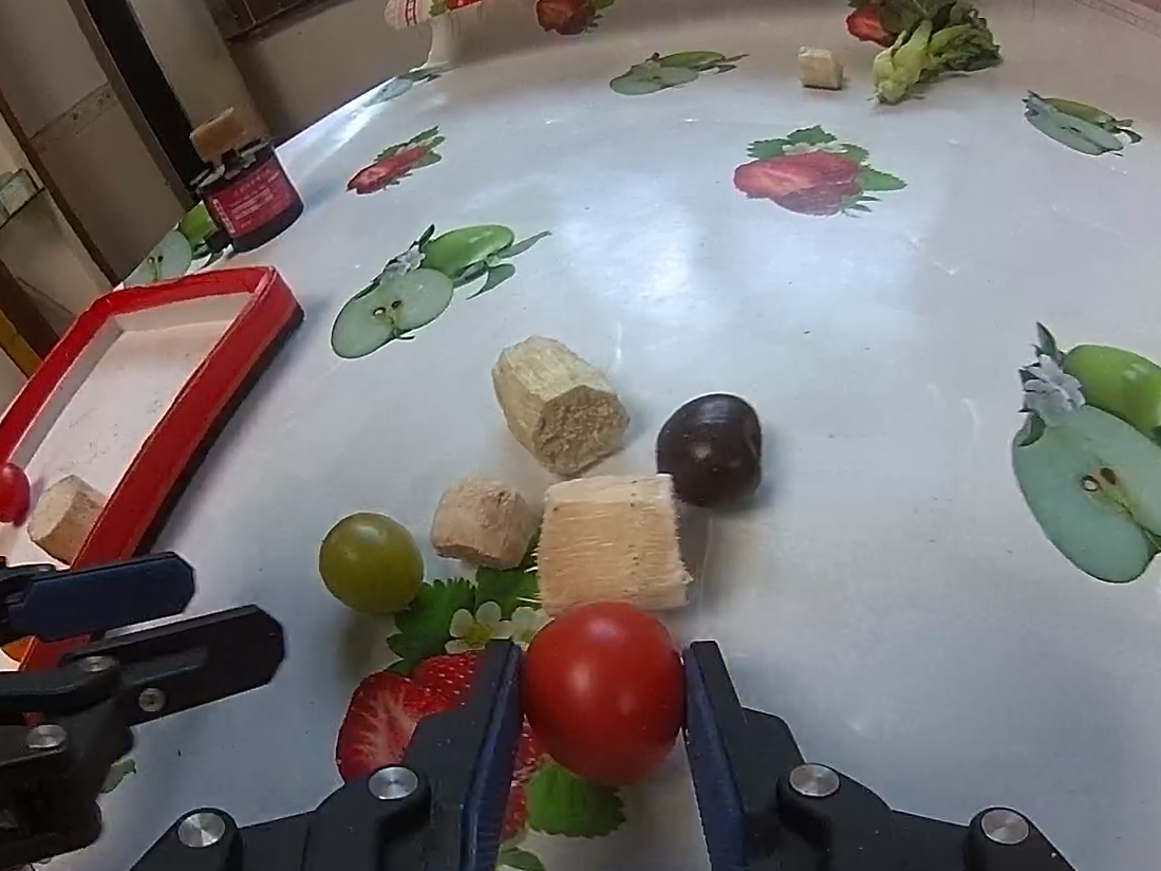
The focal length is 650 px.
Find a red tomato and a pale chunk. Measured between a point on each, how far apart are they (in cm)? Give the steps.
Red tomato: at (602, 690), depth ≈ 10.7 cm
Pale chunk: at (610, 540), depth ≈ 13.6 cm
Difference in the image plane ≈ 2.3 cm
Depth difference = 13.6 - 10.7 = 2.9 cm
Straight-line distance = sqrt(difference in the image plane^2 + depth difference^2) = sqrt(2.3^2 + 2.9^2) = 3.7 cm
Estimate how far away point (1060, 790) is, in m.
0.101
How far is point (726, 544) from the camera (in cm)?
15.7
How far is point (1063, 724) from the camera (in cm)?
10.9
